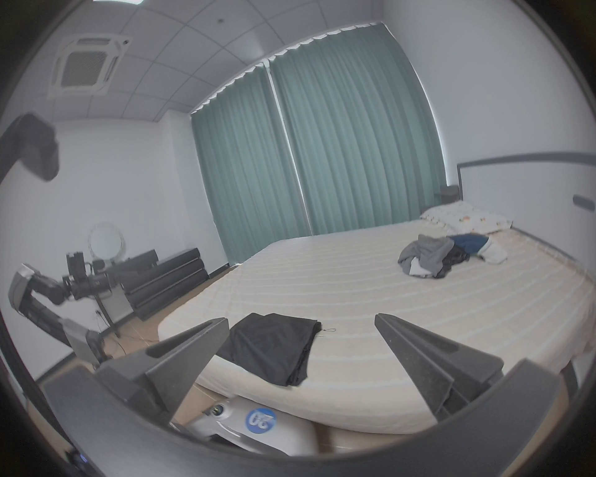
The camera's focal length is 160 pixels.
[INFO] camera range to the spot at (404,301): 0.47 meters
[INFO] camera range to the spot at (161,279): 1.71 meters
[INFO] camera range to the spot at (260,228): 2.31 meters
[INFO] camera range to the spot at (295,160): 1.83 meters
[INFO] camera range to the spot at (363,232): 1.39 meters
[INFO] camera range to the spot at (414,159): 1.39 meters
